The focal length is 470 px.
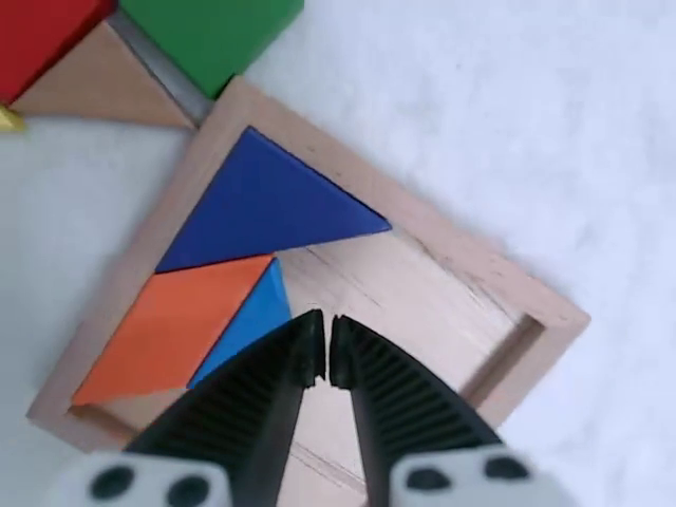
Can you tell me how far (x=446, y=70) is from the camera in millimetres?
124

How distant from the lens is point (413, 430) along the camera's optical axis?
0.085m

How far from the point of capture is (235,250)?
0.128 meters

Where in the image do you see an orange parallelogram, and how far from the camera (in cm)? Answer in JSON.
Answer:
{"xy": [174, 322], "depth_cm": 13.5}

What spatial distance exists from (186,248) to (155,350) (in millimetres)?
33

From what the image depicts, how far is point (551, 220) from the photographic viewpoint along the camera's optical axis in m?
0.137

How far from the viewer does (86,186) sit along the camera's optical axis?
12.8cm

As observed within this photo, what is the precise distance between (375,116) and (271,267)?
50 millimetres

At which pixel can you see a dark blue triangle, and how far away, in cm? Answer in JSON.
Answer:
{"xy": [269, 201], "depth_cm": 12.3}

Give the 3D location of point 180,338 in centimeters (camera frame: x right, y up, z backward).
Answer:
(-4.9, -2.4, -13.7)

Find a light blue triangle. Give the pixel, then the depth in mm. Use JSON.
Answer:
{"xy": [248, 322], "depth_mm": 137}

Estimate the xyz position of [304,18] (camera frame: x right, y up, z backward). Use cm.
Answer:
(-1.1, 5.9, -11.9)

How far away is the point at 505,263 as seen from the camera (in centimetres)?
13.5

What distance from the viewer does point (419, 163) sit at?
0.130 meters

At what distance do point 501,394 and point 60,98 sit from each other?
0.146m

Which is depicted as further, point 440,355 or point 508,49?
point 440,355

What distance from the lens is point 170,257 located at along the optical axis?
12.8cm

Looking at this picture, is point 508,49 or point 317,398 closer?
point 508,49
